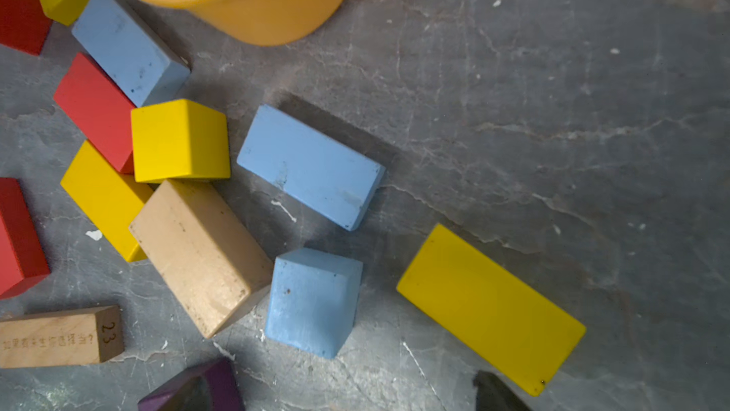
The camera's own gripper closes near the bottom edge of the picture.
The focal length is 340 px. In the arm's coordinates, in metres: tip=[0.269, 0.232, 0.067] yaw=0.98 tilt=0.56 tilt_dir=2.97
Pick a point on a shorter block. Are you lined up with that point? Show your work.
Shorter block: pixel (316, 283)
Going straight down, the gripper lands at: (375, 324)
Offset right in the image ≈ -0.017 m
Offset up in the image ≈ 0.022 m
Image right, in the arm's axes = (cos(yaw), sin(yaw)) = (cos(0.98), sin(0.98)) = (0.557, 0.830)
Image up, in the arm's axes = (-sin(yaw), cos(yaw)) = (-0.830, 0.557)
Move = offset right * image right + offset up * image up = -0.017 * (0.557, 0.830) + 0.022 * (-0.830, 0.557) = (-0.028, -0.002) m
Goal = tip + move = (0.269, 0.232) + (-0.028, -0.002) = (0.241, 0.230) m
Length of the move = sqrt((-0.028)^2 + (-0.002)^2) = 0.028 m
Lined up (within 0.02 m)? 0.028 >= 0.02, so no
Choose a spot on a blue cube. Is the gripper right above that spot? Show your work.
Blue cube: pixel (312, 167)
Going straight down, the gripper lands at: (375, 324)
Offset right in the image ≈ -0.024 m
Offset up in the image ≈ 0.065 m
Image right, in the arm's axes = (cos(yaw), sin(yaw)) = (cos(0.98), sin(0.98)) = (0.557, 0.830)
Image up, in the arm's axes = (-sin(yaw), cos(yaw)) = (-0.830, 0.557)
Move = offset right * image right + offset up * image up = -0.024 * (0.557, 0.830) + 0.065 * (-0.830, 0.557) = (-0.067, 0.016) m
Goal = tip + move = (0.269, 0.232) + (-0.067, 0.016) = (0.202, 0.248) m
Length of the move = sqrt((-0.067)^2 + 0.016^2) = 0.069 m
Lined up (within 0.02 m)? 0.069 >= 0.02, so no
